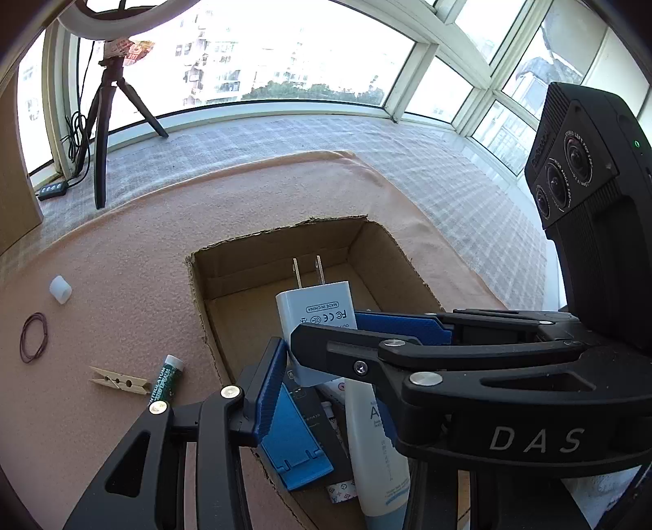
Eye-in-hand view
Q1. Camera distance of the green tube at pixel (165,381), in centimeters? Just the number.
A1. 14

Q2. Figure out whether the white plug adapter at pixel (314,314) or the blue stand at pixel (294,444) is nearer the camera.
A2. white plug adapter

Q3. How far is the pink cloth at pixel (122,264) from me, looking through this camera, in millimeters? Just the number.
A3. 188

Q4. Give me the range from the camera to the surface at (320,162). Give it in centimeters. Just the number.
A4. 38

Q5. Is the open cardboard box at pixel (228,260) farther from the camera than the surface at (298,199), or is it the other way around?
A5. surface at (298,199)

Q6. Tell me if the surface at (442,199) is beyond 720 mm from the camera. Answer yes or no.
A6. no

